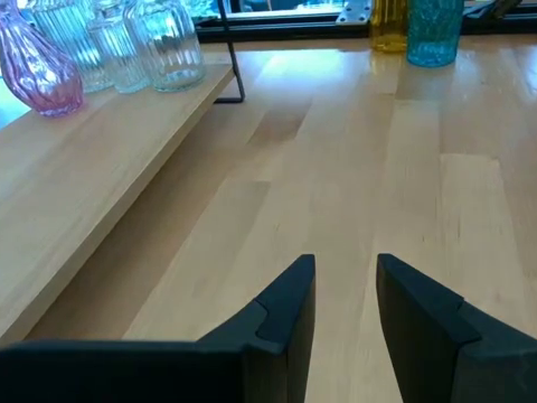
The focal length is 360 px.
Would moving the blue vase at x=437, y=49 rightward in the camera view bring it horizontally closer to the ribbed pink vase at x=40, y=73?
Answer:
no
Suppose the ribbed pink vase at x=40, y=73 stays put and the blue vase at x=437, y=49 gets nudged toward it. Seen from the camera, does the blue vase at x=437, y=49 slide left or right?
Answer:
left
